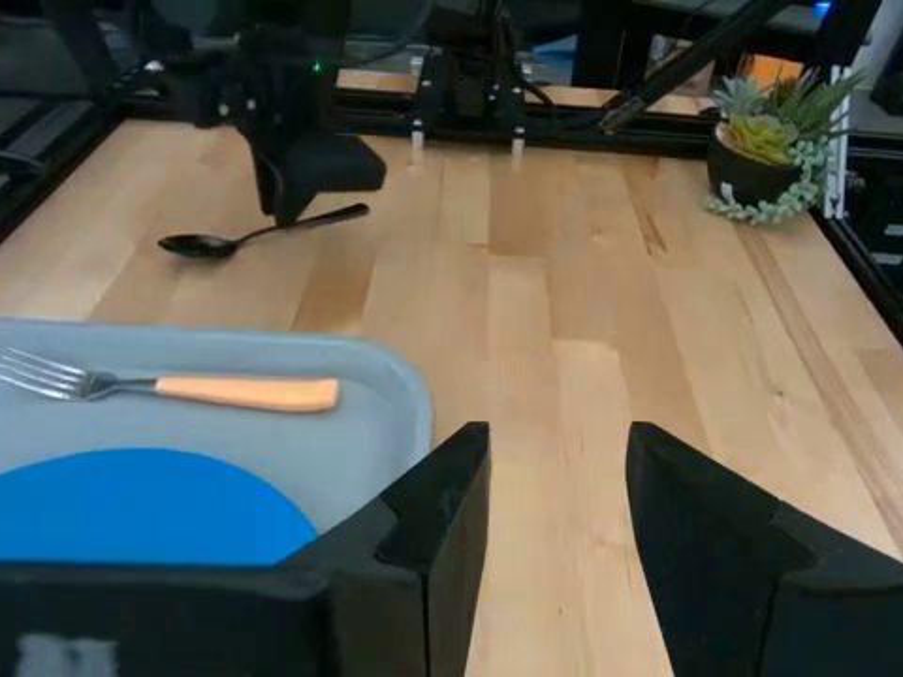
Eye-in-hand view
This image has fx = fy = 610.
Operator: Give the straight-line distance between the fork at (55, 378) and the tool tip.
Robot: ~403 millimetres
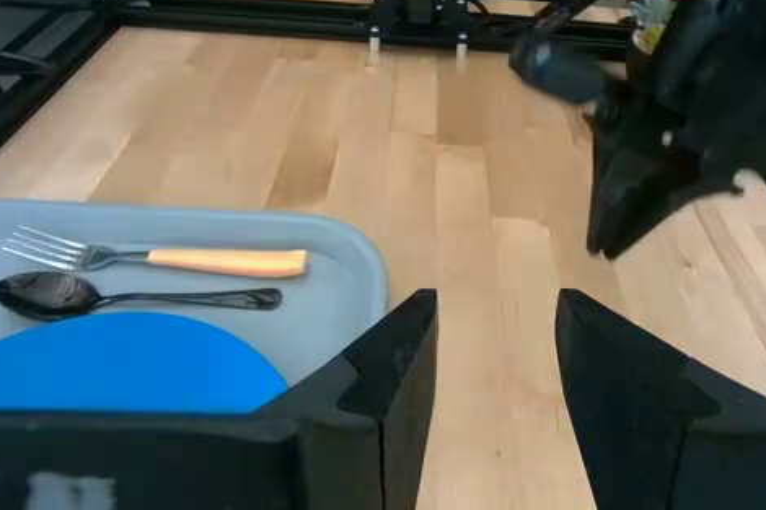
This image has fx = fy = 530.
Operator: Give the straight-line distance between the orange handle at (259, 264) and the tool tip.
Robot: ~308 millimetres
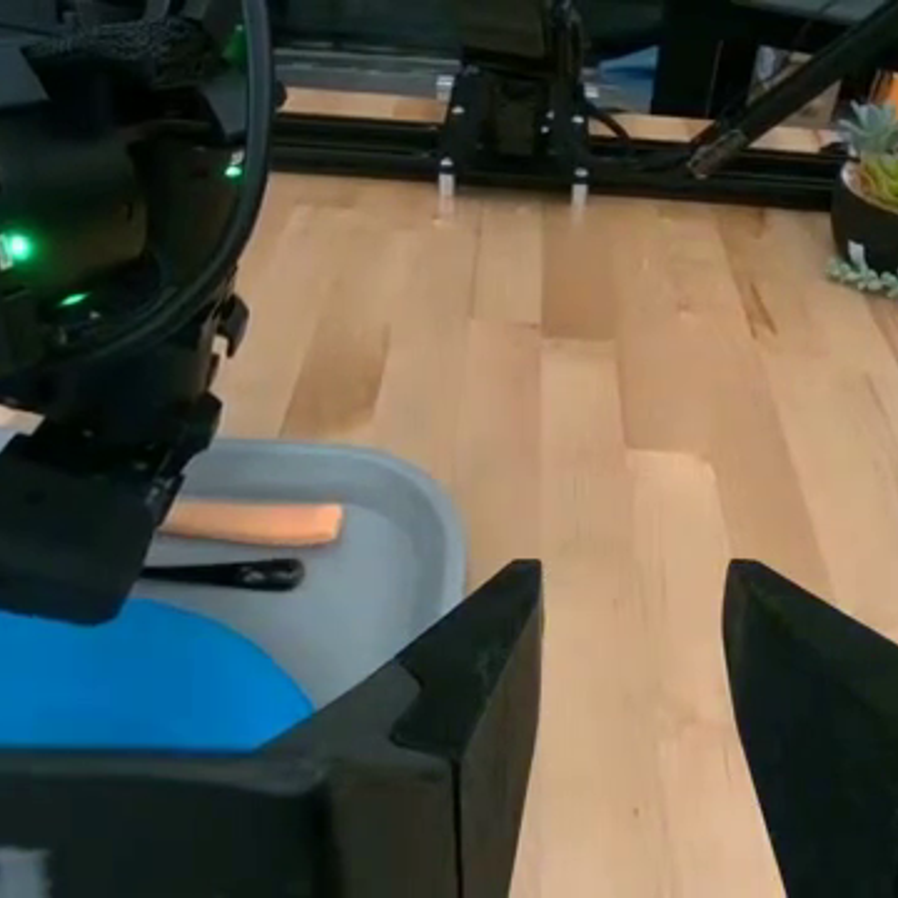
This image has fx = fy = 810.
Operator: Give the straight-line distance between the tray at (382, 587) and the tool tip.
Robot: ~283 millimetres
